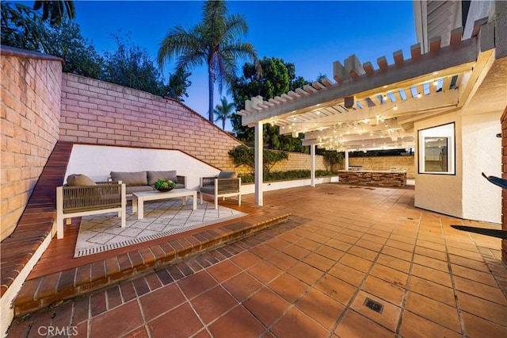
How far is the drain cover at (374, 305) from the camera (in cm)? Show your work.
Endpoints: (364, 301), (382, 309)
Physical span ≈ 16.5 cm
Span in pixels = √((382 - 364)² + (309 - 301)²) = 20 px
Focal length ≈ 180 px
Distance = focal length × physical span / span in pixels = 180 × 16.5 / 20 = 148.5 cm
